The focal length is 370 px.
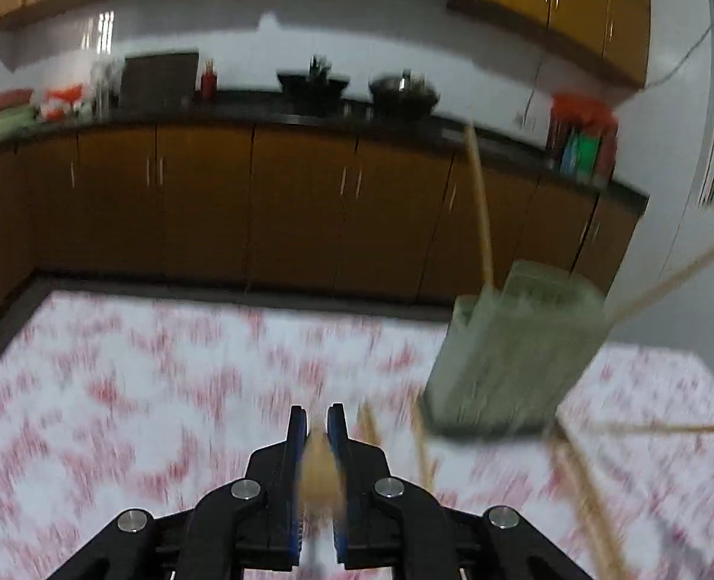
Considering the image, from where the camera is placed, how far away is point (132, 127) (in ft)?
3.654

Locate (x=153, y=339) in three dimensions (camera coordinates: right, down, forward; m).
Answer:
(-0.205, 0.047, 0.329)

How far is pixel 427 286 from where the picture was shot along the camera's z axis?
162.9 centimetres

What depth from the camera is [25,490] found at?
0.503 feet

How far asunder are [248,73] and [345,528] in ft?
6.359

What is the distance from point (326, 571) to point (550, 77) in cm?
236.9

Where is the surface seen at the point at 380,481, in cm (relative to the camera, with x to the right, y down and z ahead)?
(0.6, 4.4, 7.7)

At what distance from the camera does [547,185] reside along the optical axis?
1433 mm

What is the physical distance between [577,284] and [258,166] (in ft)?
4.018

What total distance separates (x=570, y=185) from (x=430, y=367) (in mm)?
1503

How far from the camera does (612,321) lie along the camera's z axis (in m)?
0.244

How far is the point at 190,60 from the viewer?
1.434 m

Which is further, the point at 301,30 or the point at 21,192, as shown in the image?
the point at 301,30

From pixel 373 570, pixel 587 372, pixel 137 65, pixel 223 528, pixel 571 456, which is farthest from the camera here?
pixel 137 65

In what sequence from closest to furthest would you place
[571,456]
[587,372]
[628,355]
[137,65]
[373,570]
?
1. [373,570]
2. [571,456]
3. [587,372]
4. [628,355]
5. [137,65]

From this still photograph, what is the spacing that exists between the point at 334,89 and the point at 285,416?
1406 millimetres

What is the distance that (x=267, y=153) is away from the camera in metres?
1.260

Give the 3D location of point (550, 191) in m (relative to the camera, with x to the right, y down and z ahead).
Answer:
(0.867, -0.451, 1.447)

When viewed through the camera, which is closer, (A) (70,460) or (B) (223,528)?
(B) (223,528)

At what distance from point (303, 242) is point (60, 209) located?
1.111 metres

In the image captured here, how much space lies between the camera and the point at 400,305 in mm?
1688

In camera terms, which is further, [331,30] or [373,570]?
[331,30]

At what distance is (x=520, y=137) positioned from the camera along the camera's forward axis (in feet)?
6.062
